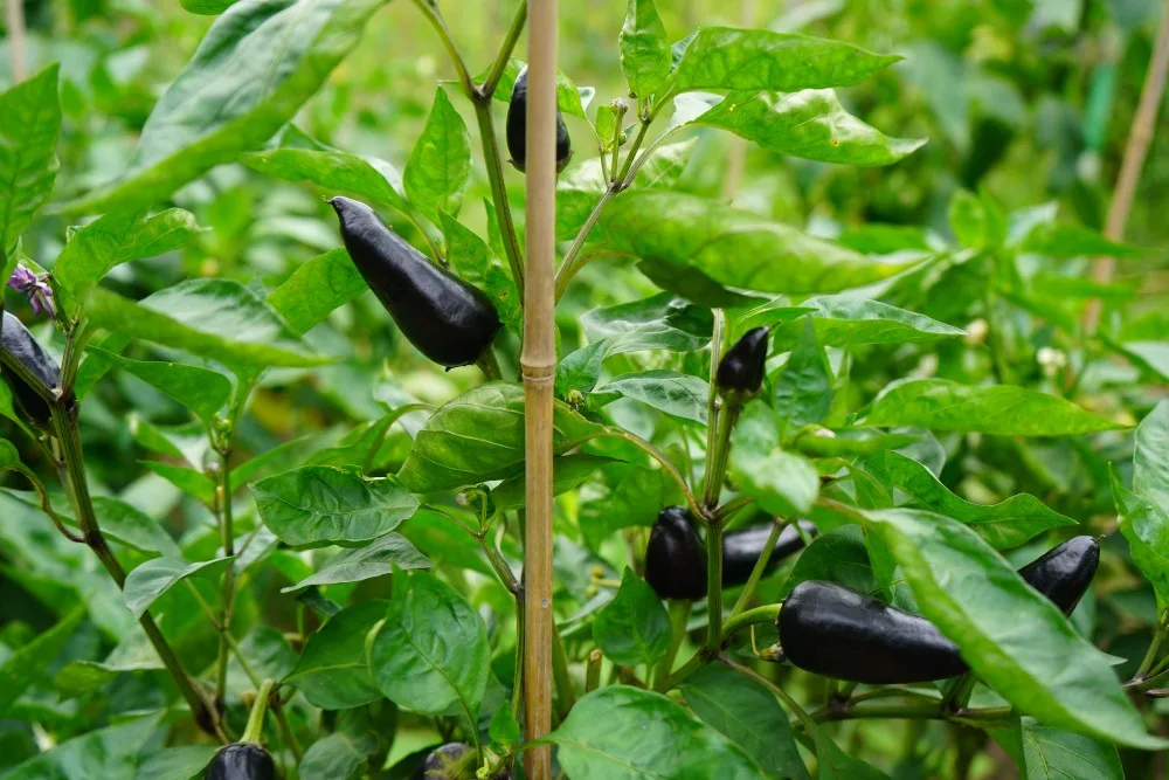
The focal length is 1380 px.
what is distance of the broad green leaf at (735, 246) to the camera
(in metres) 0.371
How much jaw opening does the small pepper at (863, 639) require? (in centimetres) 2.6
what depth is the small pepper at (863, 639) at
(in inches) 16.2
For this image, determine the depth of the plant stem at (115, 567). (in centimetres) 49.3
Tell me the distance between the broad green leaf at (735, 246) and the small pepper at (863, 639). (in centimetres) 12.8
